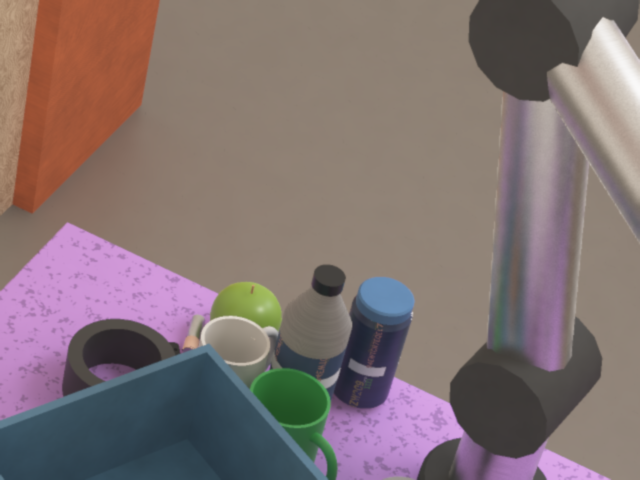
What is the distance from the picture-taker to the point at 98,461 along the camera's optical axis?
1886mm

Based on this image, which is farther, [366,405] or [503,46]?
[366,405]

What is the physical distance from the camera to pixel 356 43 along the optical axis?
376.3 centimetres

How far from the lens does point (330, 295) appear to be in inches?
74.21

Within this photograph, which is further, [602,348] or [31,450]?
[602,348]

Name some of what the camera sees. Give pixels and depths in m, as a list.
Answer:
- battery [194,333]: 2.050 m

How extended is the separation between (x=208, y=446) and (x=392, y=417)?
0.208 meters

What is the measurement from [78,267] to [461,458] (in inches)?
18.35

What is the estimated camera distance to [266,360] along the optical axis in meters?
1.935

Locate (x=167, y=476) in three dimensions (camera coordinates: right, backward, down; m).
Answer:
(-0.142, -1.915, 0.221)

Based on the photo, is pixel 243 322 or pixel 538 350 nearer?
pixel 538 350

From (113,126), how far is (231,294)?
1419 millimetres

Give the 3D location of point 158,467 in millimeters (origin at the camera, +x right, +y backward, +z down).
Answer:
(-151, -1921, 213)

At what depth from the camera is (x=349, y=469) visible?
1.971 meters

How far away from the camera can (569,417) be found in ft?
10.257

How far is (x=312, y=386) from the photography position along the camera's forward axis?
75.69 inches

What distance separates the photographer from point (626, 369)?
3.235m

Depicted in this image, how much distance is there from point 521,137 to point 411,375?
4.851ft
